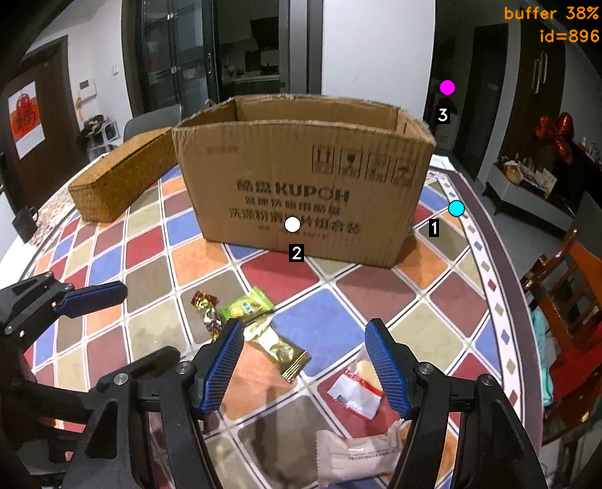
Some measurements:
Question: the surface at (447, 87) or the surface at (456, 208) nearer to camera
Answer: the surface at (456, 208)

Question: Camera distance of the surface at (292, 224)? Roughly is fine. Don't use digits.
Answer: twenty-two centimetres

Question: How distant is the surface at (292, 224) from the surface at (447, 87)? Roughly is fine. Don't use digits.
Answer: three hundred eighty-six centimetres

